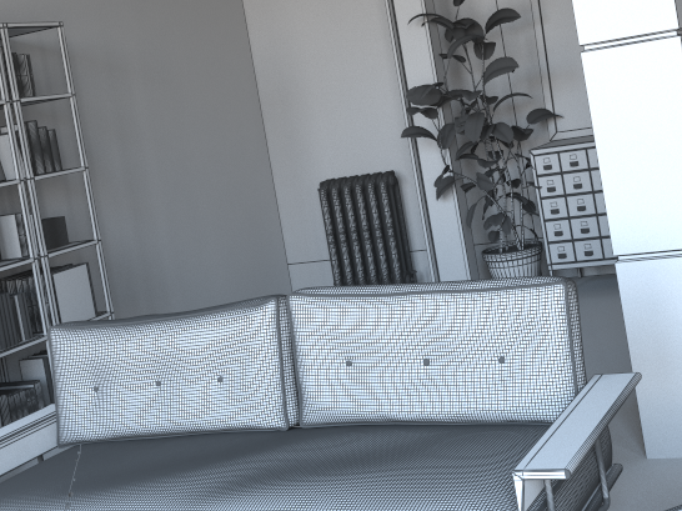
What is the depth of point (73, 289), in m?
6.13
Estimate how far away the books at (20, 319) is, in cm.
589.0
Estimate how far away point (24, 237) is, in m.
6.09
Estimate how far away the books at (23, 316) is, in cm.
591.3
